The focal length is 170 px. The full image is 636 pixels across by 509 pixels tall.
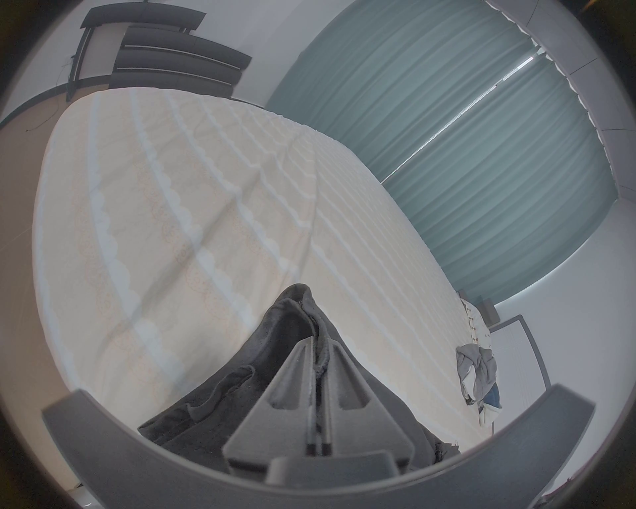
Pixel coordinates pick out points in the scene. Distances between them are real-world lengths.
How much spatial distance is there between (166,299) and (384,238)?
518 millimetres

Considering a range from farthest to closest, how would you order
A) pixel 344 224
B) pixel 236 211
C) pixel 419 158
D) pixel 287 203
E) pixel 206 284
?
pixel 419 158, pixel 344 224, pixel 287 203, pixel 236 211, pixel 206 284

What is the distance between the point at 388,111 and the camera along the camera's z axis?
3.676 feet

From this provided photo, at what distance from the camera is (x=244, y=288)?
0.159 m

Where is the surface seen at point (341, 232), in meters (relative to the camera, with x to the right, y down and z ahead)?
(0.049, -0.044, 0.339)

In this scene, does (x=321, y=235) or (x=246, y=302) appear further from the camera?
(x=321, y=235)

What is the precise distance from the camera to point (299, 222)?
26.6cm

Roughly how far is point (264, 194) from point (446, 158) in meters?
1.550

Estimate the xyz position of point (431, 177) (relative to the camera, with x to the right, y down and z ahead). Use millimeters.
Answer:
(955, -642, 1193)

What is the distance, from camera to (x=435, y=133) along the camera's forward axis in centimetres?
102.0

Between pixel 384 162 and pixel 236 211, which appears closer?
pixel 236 211

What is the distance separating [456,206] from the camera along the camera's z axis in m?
1.178

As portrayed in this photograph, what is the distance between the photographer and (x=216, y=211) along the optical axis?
173 millimetres

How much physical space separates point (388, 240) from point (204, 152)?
20.08 inches

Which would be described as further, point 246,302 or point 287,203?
point 287,203

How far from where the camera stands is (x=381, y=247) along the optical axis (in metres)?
0.444

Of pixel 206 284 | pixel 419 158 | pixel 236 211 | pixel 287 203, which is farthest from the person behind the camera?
pixel 419 158

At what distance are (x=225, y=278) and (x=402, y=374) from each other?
310 millimetres

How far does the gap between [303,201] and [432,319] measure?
505 millimetres

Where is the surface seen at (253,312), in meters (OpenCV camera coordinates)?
(-0.060, 0.055, 0.153)

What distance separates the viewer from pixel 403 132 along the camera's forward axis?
114.3cm

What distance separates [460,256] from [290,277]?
1773mm

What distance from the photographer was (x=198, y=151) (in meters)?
0.203
